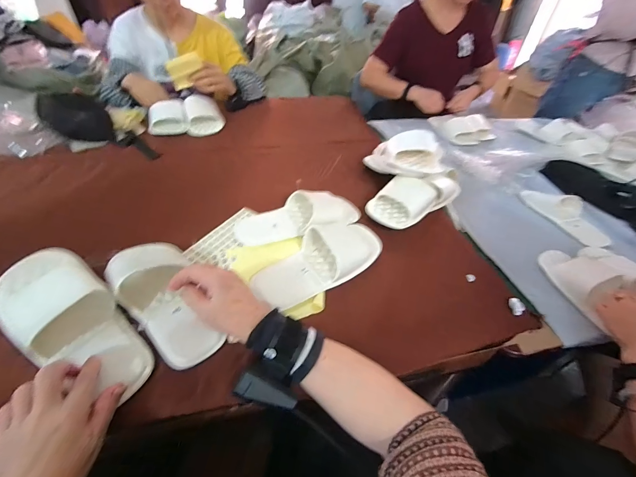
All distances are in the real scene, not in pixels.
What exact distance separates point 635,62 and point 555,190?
1.041 metres

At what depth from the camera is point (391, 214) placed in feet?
1.837

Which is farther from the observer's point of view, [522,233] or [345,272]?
[522,233]

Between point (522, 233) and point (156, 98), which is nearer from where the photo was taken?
point (522, 233)

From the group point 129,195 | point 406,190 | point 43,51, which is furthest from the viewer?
point 43,51

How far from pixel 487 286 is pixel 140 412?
0.501 metres

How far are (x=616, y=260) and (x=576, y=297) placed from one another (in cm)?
14.2

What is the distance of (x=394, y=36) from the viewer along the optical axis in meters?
1.336

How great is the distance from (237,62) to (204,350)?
1.087 m

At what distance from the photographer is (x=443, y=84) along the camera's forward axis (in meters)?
1.392

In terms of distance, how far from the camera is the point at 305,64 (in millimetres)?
1888

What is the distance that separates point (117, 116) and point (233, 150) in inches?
12.80

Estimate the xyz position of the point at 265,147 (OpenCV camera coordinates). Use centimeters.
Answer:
(-14.4, -25.3, 82.2)

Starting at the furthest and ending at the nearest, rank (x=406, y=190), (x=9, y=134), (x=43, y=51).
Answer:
1. (x=43, y=51)
2. (x=9, y=134)
3. (x=406, y=190)

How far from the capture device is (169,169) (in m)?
0.715

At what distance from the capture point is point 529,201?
84.1 cm

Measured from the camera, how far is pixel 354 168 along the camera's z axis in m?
0.708

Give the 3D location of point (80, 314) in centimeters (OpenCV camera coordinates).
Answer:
(-28.8, 9.2, 36.1)

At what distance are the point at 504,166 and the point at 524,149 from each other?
11.86 inches

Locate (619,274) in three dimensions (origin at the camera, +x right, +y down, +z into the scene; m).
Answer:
(0.593, 0.070, 0.585)

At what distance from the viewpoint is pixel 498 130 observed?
3.961ft

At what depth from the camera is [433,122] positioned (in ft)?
4.016
